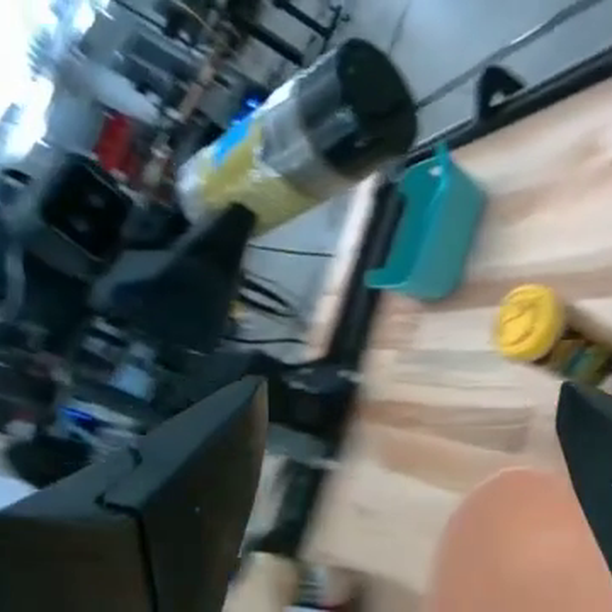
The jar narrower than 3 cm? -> Nope
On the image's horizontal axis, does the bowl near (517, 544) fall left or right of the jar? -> Right
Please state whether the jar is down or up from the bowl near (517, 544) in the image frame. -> Up
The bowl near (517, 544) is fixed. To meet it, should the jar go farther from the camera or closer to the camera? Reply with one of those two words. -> Farther
